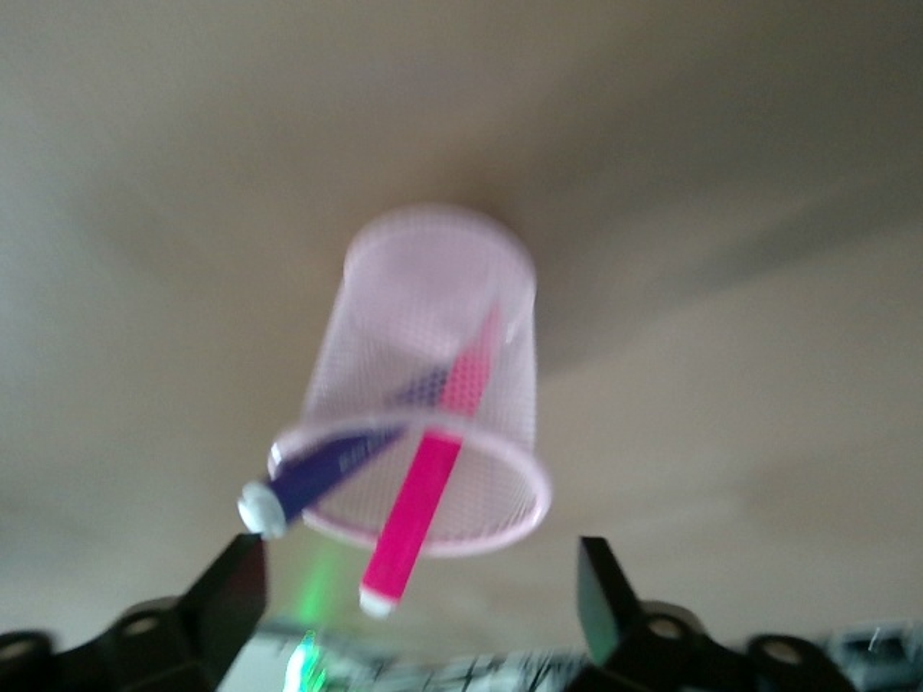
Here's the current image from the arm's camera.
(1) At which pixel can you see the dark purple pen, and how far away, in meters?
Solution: (322, 473), 0.176 meters
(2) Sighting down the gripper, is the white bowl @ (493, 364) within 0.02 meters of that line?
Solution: I can't spot any white bowl.
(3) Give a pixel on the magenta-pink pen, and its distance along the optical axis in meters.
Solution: (418, 518), 0.199 meters
